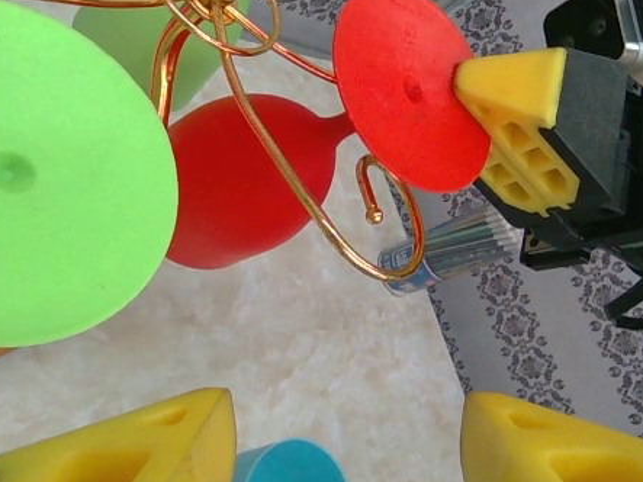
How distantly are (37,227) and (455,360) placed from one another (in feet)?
2.640

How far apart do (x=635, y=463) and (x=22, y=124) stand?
127 mm

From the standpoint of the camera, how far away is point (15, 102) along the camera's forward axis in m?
0.123

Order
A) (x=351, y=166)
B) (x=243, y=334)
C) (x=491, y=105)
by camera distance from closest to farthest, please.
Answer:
(x=491, y=105)
(x=243, y=334)
(x=351, y=166)

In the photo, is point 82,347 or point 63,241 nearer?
point 63,241

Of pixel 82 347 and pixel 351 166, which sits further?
pixel 351 166

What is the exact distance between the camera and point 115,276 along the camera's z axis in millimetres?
129

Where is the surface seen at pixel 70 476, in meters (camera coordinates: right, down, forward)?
(-0.031, 0.029, 0.073)

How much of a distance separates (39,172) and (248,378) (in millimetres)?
448

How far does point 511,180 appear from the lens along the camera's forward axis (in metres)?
0.221

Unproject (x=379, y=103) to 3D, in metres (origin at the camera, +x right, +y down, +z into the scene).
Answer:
(0.018, -0.043, 0.178)

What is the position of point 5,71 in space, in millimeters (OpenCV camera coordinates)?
(-68, -36, 122)

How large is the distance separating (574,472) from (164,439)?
0.052m

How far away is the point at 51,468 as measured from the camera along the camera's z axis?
69 millimetres

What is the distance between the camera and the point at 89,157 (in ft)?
0.434

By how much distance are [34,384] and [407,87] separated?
1.191ft

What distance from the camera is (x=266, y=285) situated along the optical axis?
0.605m

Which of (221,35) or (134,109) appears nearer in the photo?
(134,109)

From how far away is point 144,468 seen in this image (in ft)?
0.224

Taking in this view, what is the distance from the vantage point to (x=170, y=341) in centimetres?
50.6

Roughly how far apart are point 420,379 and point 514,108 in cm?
57.6

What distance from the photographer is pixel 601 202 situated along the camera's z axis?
0.200 meters

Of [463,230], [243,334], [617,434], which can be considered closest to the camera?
[617,434]
